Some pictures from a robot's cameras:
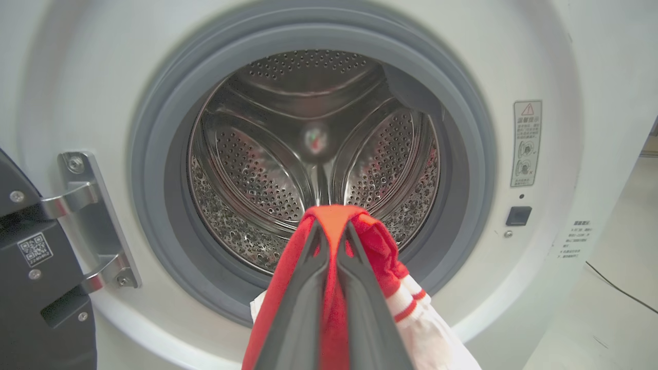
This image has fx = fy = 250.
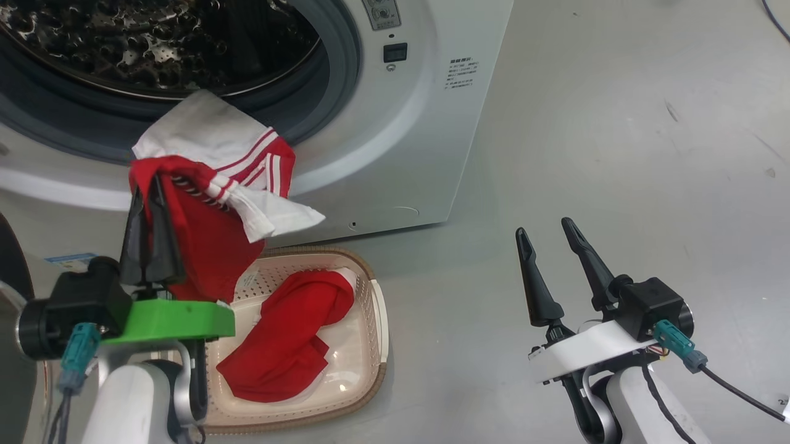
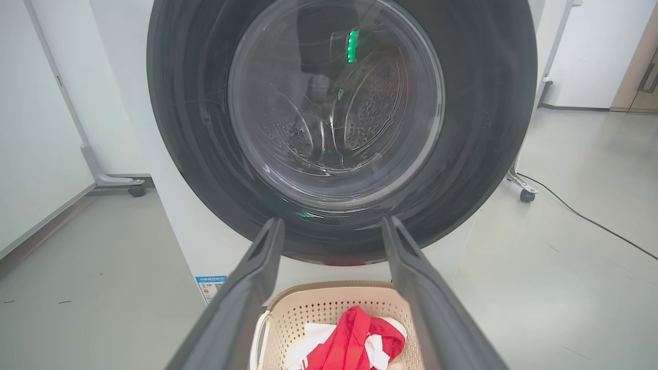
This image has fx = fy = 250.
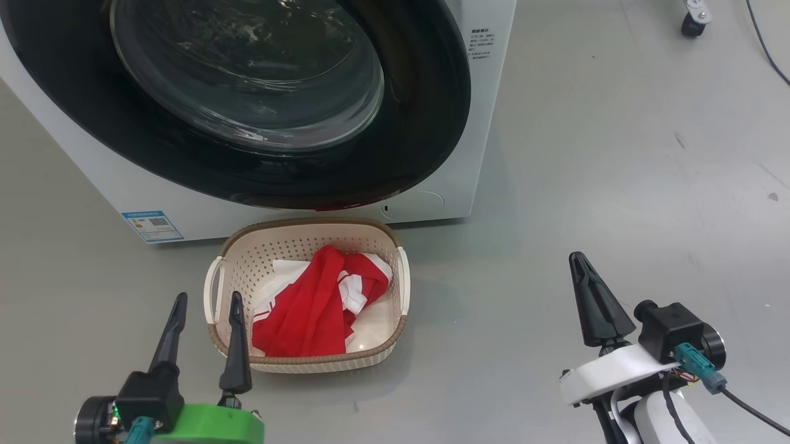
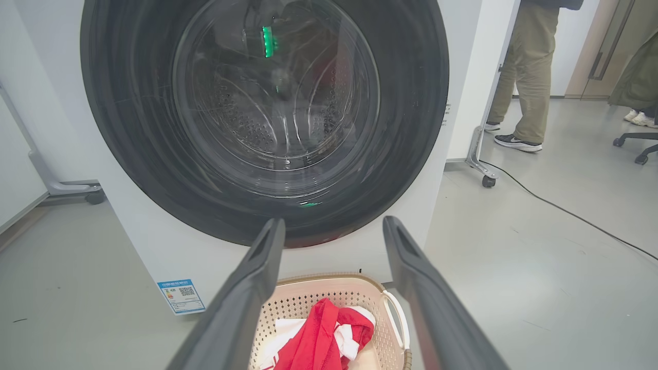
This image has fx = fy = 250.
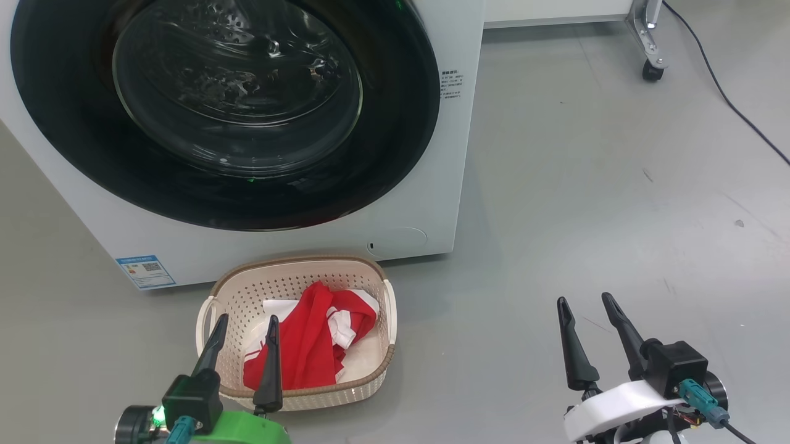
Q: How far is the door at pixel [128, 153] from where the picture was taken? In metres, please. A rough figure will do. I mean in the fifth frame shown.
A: 0.33 metres
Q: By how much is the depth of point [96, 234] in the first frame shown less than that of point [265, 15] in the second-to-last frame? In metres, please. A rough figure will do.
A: 0.10 metres
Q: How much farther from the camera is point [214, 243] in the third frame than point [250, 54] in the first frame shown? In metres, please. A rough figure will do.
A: 0.31 metres
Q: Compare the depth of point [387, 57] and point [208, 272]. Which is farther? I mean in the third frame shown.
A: Point [208, 272]
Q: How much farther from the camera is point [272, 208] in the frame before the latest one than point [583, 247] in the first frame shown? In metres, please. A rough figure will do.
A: 0.19 metres
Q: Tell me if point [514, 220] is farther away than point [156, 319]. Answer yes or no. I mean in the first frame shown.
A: No
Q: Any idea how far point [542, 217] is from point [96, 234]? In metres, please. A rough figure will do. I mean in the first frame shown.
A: 0.39 metres
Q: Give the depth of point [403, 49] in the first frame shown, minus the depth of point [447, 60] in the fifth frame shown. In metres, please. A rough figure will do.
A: -0.16 metres
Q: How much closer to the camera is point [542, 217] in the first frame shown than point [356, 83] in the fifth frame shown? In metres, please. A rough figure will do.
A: 0.15 metres
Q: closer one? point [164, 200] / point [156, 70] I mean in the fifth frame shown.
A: Point [156, 70]
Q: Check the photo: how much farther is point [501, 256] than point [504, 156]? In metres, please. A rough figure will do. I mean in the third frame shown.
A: 0.58 metres
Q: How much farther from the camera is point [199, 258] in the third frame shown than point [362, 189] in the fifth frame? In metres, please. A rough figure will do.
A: 0.09 metres
